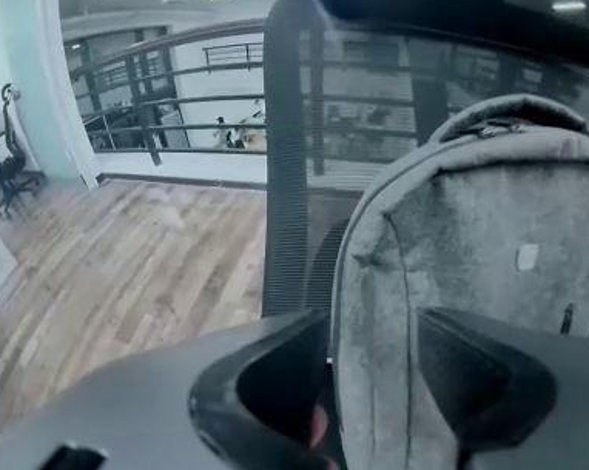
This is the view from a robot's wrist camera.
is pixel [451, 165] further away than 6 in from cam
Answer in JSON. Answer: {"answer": false}
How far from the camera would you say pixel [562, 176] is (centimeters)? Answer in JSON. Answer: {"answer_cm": 7.5}
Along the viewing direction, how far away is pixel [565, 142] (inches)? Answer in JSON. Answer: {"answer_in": 2.8}
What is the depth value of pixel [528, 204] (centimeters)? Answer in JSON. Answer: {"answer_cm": 8.8}
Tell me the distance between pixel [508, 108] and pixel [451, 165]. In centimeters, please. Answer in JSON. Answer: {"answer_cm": 8.5}
